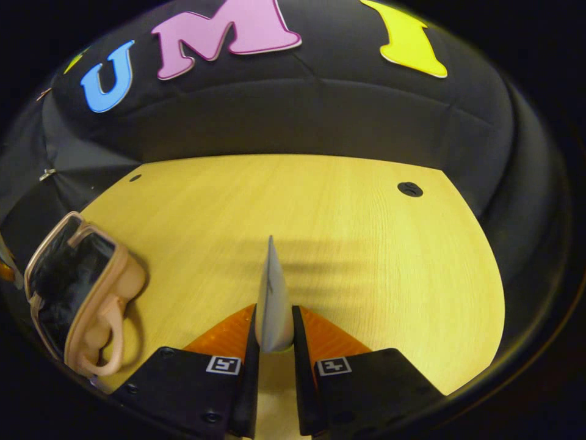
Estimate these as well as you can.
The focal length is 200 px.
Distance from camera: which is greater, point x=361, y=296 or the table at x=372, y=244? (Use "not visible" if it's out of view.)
the table at x=372, y=244
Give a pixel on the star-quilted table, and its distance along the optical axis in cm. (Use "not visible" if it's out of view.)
not visible
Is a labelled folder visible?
no
